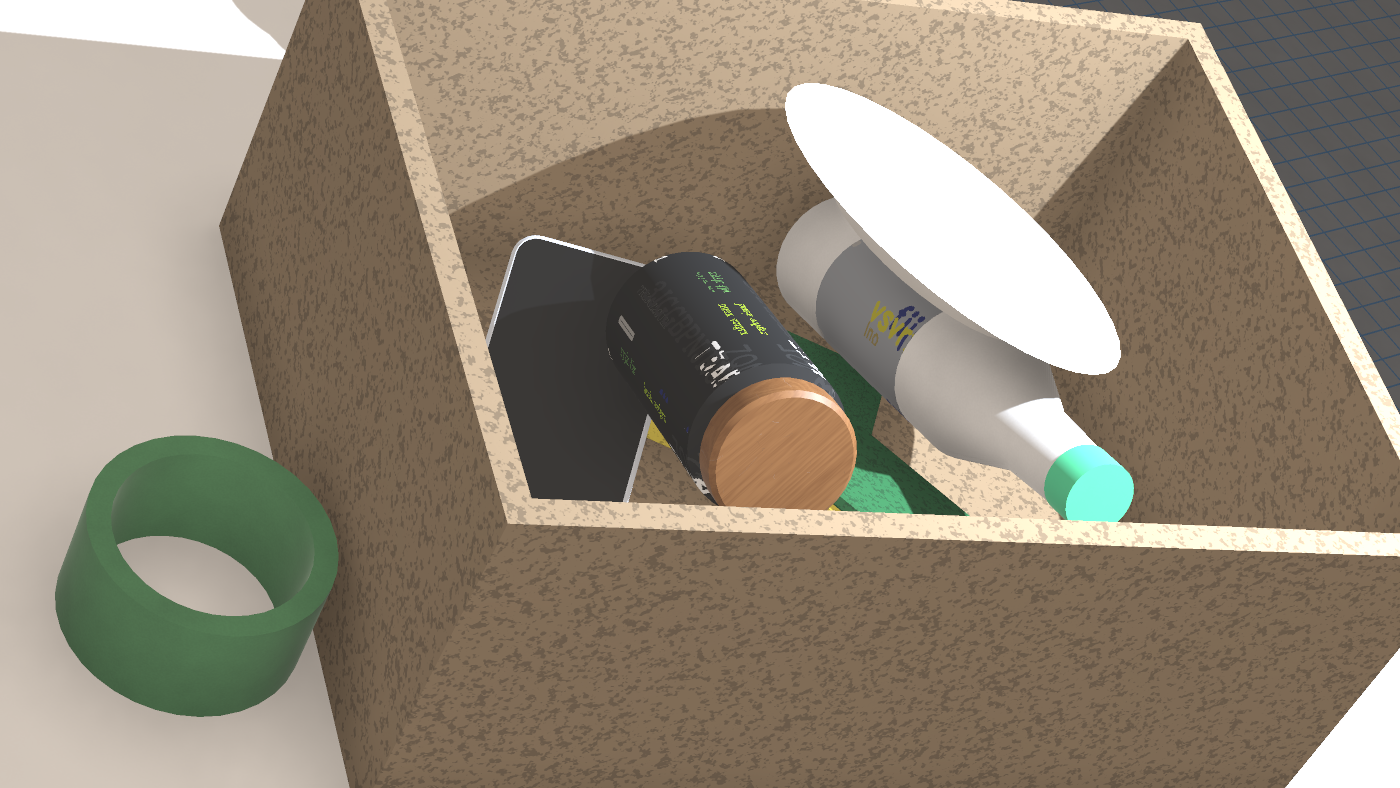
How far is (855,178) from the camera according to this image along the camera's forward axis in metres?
1.348

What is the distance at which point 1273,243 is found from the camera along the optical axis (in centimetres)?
137.9

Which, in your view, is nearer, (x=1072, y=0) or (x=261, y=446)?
(x=261, y=446)

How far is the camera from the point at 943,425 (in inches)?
52.68

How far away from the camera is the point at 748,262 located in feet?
4.859

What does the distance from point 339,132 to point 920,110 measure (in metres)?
0.288

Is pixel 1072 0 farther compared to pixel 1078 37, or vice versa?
pixel 1072 0

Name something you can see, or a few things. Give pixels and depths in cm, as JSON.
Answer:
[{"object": "plate", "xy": [951, 230], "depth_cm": 137.6}]

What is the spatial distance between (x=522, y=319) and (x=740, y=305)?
0.112m

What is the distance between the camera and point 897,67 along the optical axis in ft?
4.623

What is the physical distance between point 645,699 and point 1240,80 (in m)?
2.248

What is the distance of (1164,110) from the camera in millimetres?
1457

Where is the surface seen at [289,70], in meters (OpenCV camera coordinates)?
(-0.163, -0.128, 1.320)

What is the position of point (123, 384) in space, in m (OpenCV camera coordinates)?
(-0.227, -0.004, 1.311)

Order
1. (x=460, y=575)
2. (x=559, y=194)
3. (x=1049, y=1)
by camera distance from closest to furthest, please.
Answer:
1. (x=460, y=575)
2. (x=559, y=194)
3. (x=1049, y=1)

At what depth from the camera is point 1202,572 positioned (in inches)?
48.41

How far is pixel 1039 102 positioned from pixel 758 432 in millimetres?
323

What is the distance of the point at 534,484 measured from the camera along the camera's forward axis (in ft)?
4.275
